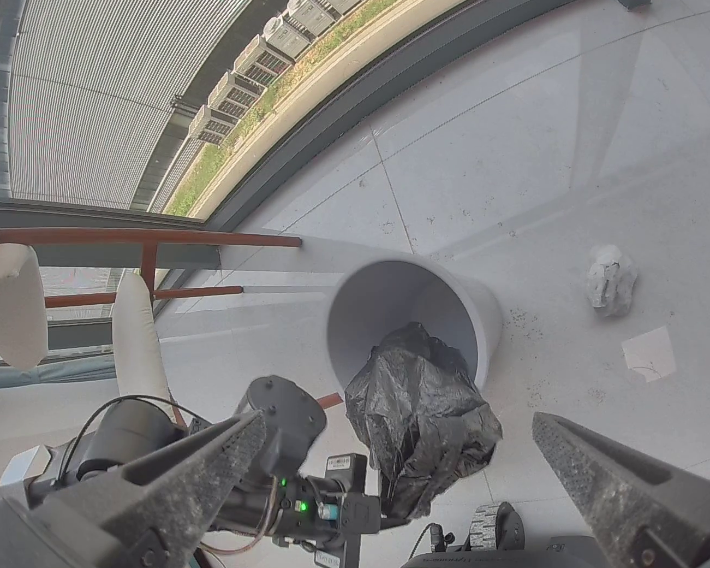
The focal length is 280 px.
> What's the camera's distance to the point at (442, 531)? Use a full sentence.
The point at (442, 531) has a depth from the camera of 440mm.
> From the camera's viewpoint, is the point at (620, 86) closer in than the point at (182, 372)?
yes
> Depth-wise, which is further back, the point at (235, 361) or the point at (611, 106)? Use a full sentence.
Comparing the point at (611, 106) and the point at (235, 361), the more distant object is the point at (235, 361).
